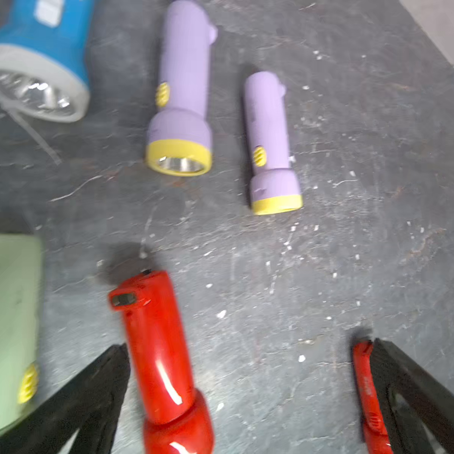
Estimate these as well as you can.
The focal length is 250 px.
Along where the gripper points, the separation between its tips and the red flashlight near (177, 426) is 2.6 centimeters.
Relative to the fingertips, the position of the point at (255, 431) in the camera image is lower.
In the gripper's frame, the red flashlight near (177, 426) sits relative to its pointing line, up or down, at 9.6 centimeters down.
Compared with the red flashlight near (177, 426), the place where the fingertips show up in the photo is higher.
